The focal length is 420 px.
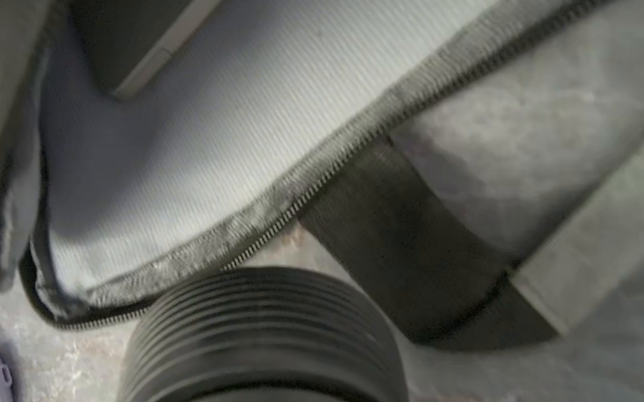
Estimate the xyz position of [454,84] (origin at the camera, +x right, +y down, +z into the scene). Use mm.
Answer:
(35, -28, 128)

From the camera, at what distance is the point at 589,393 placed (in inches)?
4.42

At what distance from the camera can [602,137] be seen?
11.9 centimetres

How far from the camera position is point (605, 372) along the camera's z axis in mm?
112

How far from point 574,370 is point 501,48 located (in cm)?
7.9

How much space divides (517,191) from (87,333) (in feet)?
0.611

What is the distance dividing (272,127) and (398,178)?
3.9 cm

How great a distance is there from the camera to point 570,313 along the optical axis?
0.116m

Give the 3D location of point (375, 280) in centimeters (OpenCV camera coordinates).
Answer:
(1.5, 2.3, 13.1)

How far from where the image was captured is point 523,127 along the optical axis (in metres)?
0.125

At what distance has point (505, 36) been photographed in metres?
0.123

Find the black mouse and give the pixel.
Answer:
[259,357]

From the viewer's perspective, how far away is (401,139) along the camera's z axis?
13.3 centimetres

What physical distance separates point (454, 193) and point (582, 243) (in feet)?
0.106

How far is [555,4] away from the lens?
0.121 m
